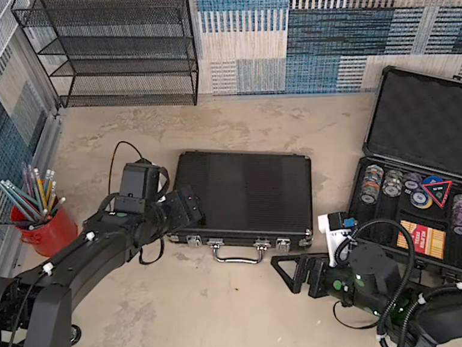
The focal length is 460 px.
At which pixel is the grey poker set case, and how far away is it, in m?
(436, 168), 1.012 m
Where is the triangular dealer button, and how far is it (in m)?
(438, 191), 1.000 m
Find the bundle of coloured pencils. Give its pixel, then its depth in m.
(35, 199), 0.899 m
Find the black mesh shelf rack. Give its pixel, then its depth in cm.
(103, 37), 111.6 cm
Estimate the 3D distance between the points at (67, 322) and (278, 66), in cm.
87.1
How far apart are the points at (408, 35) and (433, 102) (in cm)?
20.4
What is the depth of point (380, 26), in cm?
112.1
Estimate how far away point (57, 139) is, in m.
1.180
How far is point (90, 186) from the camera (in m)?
1.062
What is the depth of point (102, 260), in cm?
57.8
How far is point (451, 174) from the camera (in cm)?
99.9
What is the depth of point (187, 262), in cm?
94.3
